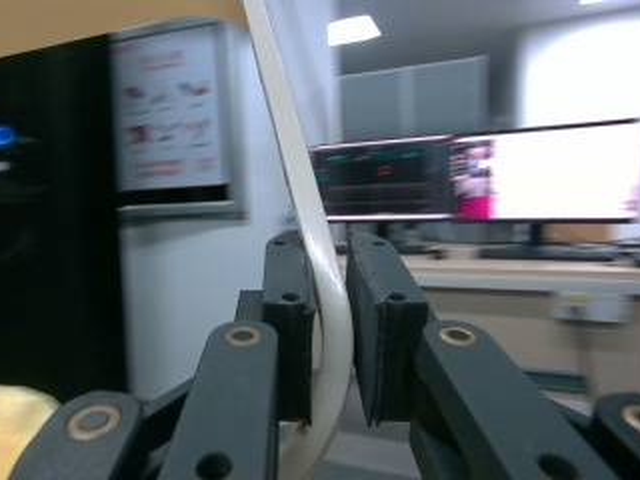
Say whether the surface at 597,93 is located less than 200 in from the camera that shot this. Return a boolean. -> true
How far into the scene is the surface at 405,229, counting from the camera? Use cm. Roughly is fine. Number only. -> 213
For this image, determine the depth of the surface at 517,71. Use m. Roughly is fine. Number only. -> 2.95
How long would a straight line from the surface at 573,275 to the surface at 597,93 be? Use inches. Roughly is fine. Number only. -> 82
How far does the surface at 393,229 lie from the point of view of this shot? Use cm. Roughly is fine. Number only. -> 199
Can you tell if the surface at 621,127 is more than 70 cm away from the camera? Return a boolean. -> true
